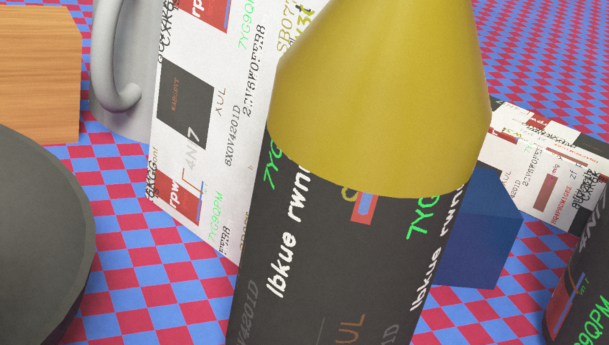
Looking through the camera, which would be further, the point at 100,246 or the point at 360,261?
the point at 100,246

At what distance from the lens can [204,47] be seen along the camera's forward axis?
0.283 m

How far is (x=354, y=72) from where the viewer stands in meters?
0.178

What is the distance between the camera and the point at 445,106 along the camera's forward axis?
0.180 meters

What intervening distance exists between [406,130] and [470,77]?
23mm

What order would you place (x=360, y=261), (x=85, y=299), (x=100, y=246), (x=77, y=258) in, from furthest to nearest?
1. (x=100, y=246)
2. (x=85, y=299)
3. (x=77, y=258)
4. (x=360, y=261)

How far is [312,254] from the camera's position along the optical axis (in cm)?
19.9

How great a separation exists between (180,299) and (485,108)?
0.150 metres

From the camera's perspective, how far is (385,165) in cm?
18.1

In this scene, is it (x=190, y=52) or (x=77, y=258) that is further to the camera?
(x=190, y=52)

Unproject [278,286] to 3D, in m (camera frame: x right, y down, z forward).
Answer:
(-0.008, 0.033, 0.210)

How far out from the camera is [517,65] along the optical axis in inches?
23.40

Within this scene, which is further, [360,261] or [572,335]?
[572,335]

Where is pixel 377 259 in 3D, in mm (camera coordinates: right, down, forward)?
(20, 23, 196)

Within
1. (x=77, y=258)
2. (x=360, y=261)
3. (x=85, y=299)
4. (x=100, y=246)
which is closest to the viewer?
(x=360, y=261)

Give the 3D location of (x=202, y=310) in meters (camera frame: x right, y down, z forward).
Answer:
(-0.040, 0.054, 0.283)

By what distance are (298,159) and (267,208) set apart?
0.073ft

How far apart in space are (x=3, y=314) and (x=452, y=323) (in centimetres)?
17.5

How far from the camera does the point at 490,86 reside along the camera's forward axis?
1.782 ft

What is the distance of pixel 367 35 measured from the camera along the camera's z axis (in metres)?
0.177

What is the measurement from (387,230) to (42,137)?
0.227m

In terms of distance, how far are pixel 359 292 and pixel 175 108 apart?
13.8 cm

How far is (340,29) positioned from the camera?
7.16 inches
